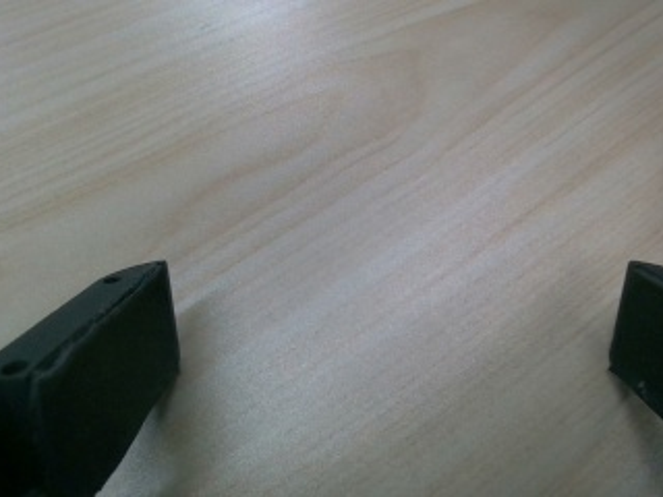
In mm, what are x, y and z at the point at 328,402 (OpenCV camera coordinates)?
(-1, 33, 97)

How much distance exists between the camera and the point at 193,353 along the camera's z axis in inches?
4.07

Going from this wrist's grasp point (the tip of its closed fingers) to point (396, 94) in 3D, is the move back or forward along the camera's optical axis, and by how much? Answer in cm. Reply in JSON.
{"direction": "forward", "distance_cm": 2.2}

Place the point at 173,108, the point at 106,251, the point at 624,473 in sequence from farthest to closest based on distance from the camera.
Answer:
1. the point at 173,108
2. the point at 106,251
3. the point at 624,473

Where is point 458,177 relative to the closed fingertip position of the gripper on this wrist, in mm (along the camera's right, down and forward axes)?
(21, -27, 9)

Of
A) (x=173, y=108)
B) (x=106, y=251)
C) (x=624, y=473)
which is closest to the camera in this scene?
(x=624, y=473)

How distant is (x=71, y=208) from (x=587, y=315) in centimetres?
13.3

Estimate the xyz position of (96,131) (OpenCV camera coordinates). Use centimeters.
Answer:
(-6.8, -3.4, 13.3)

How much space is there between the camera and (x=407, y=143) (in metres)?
0.127

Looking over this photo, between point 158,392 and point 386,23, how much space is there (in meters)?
0.131

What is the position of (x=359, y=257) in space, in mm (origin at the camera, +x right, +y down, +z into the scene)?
(7, 2, 112)

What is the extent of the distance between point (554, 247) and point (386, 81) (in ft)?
0.229

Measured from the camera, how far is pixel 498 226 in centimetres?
11.5

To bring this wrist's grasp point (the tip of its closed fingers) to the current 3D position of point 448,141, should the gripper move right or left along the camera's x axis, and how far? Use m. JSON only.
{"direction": "right", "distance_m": 0.019}

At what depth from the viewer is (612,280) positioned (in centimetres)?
10.7

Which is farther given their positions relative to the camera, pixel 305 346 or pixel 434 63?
pixel 434 63

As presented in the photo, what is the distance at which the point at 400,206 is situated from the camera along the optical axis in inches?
4.66

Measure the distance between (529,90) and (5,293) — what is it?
153mm

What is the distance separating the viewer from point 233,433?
9.6cm

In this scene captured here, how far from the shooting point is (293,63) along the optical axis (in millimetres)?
143

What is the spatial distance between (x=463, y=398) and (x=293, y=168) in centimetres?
7.3

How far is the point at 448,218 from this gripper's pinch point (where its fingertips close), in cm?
2.3

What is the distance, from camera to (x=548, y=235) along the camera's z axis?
0.113 m

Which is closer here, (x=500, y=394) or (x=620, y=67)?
(x=500, y=394)

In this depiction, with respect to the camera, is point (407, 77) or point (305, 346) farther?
point (407, 77)

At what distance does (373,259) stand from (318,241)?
0.049 ft

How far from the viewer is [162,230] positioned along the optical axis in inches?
4.63
